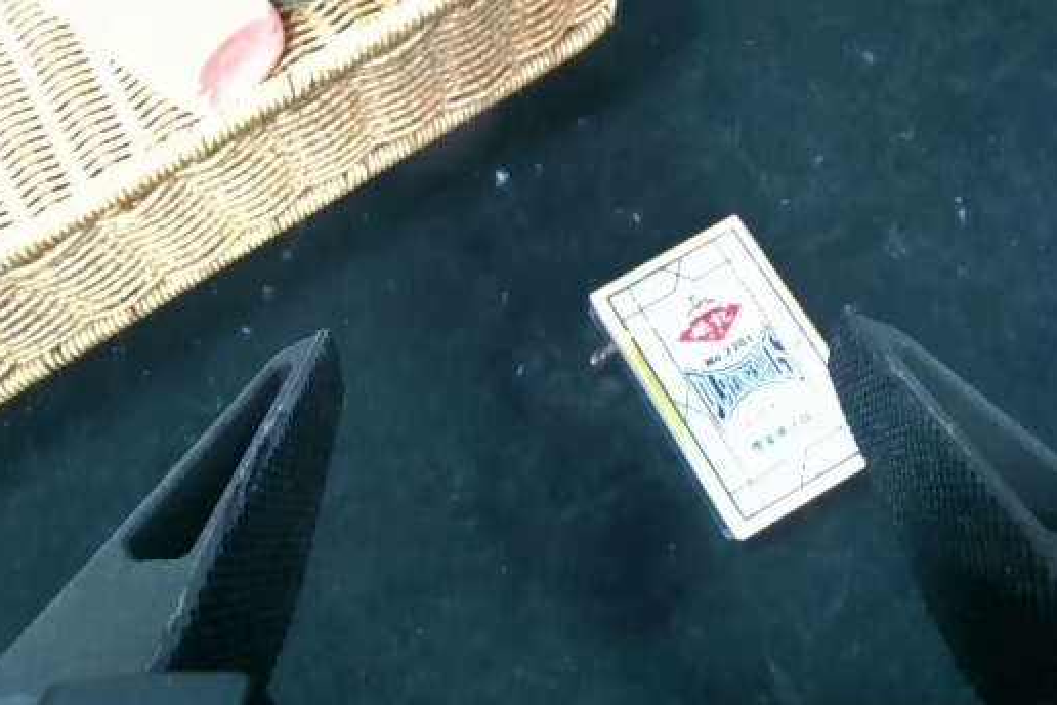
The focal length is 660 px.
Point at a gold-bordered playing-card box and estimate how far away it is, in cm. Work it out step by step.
Position in the image: (701, 318)
Endpoints: (664, 254), (811, 498)
Span in the image = √((811 − 664)² + (498 − 254)²) = 285 px
Real span ≈ 9.6 cm
Distance = focal length × real span / span in the image = 660 × 9.6 / 285 = 22.2 cm
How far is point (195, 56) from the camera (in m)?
0.241
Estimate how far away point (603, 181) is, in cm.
26.3
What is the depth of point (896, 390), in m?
0.099
